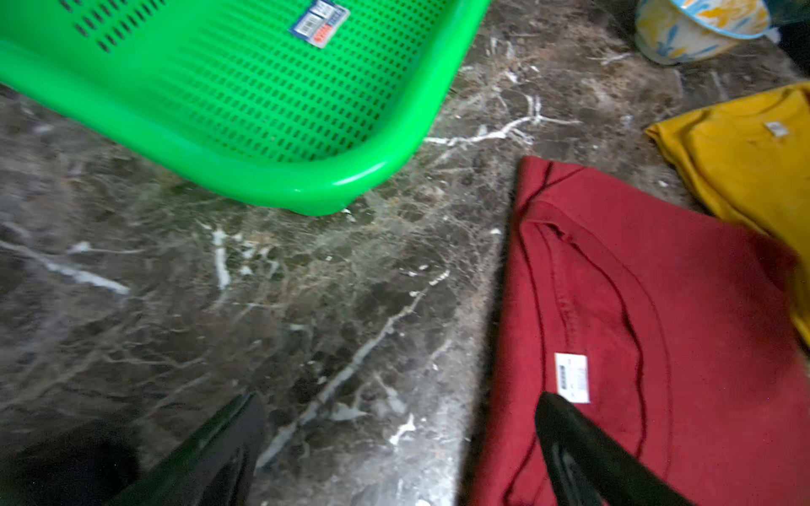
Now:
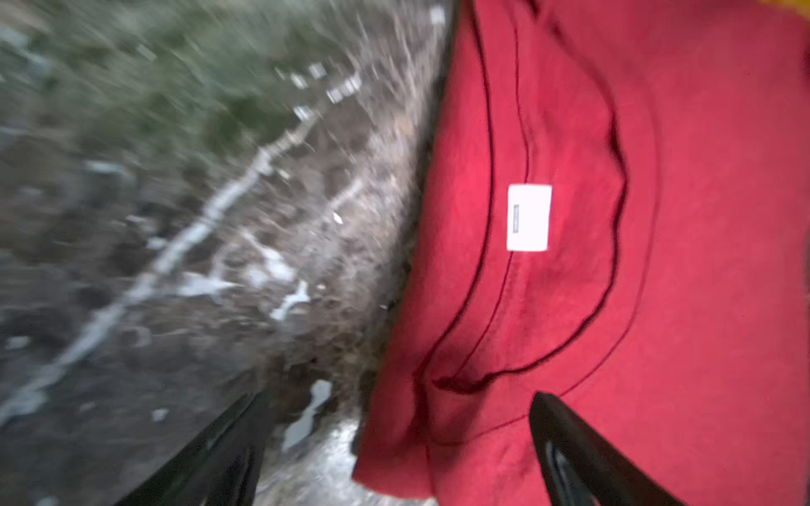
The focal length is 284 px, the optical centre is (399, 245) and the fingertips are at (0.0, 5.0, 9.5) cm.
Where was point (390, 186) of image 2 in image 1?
[469, 344]
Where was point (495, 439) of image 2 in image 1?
out of view
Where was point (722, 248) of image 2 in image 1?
[730, 410]
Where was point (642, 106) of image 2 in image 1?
[644, 298]
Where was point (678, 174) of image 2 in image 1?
[681, 346]
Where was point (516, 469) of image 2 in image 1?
out of view
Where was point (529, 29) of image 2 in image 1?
[558, 244]
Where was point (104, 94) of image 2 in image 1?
[302, 282]
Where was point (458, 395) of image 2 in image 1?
out of view
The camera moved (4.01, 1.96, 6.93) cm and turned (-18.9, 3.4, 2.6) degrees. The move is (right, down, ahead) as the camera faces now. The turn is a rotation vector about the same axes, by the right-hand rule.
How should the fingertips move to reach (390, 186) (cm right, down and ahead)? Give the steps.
Same point in image 1: (469, 344)
Lens distortion: small
Corrected for the turn = (469, 344) rotated by (18.9, -3.4, -2.6) degrees = (450, 243)
Disparity in x = 450 − 390 = 60 px
Pixels from centre = 450 − 399 = 51 px
Depth = (focal length × move right − pixels from centre × move ahead) ÷ disparity = (284 × 4.01 − 51 × 6.93) ÷ 60 = (1138.84 − 353.43) ÷ 60 = 785.41 ÷ 60 = 13.1 cm
Right of the camera = (x − centre x) × depth ÷ focal length = (390 − 399) × 13.1 ÷ 284 = -0.4 cm
Down from the camera = (y − centre y) × depth ÷ focal length = (186 − 245) × 13.1 ÷ 284 = -2.7 cm
Offset = (right, down, depth) − fingertips = (-0.4, -2.7, 13.1) − (0.0, 5.0, 9.5) = (-0.4, -7.7, 3.6) cm
Between the fingers? no
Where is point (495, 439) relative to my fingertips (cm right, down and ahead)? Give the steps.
Same point in image 1: out of view, so can't triangulate
Depth by eye ≈ 10.9 cm
Right of the camera ≈ 3.7 cm
Down from the camera ≈ 7.0 cm
Offset = (right, down, depth) − fingertips = (3.7, 7.0, 10.9) − (0.0, 5.0, 9.5) = (3.7, 2.0, 1.4) cm
Between the fingers? no
